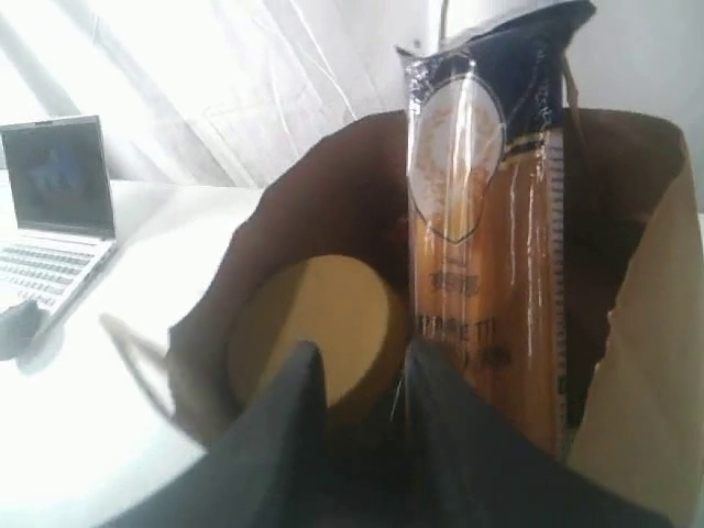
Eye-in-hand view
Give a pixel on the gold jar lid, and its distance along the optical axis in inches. (315, 323), 11 in
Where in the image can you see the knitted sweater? no knitted sweater in this image
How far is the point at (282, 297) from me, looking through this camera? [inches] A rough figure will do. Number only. 12
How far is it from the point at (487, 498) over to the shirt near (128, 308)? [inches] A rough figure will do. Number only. shirt not visible
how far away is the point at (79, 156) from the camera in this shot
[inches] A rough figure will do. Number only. 33
